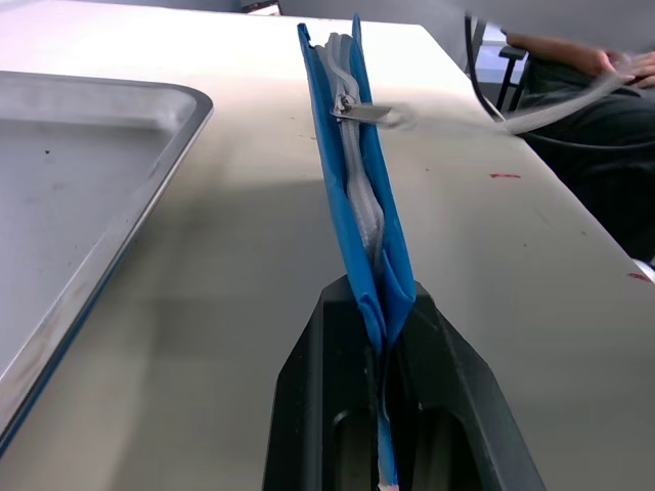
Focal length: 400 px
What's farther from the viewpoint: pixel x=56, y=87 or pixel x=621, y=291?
Pixel x=56, y=87.
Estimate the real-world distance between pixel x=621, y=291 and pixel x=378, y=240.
16.0 cm.
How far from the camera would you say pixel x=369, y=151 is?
10.3 cm.
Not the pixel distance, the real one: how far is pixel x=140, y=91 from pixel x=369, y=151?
23.5 cm.
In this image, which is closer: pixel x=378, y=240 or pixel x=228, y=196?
Pixel x=378, y=240.
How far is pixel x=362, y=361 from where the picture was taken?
6.3 cm.
